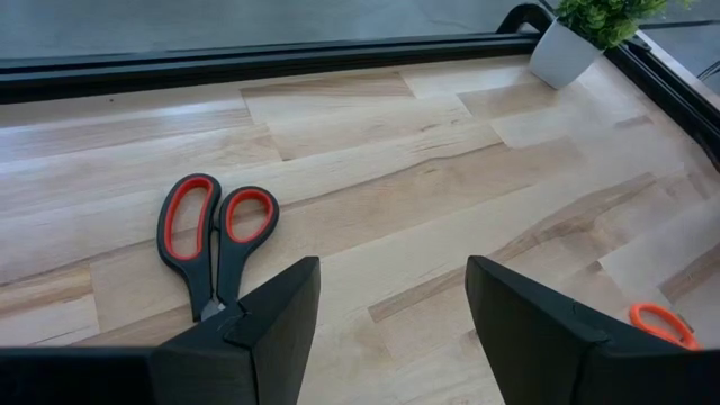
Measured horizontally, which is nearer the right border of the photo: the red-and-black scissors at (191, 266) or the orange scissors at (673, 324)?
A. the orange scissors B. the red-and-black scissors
A. the orange scissors
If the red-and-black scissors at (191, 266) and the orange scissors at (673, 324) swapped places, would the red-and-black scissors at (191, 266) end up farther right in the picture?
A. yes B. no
A. yes
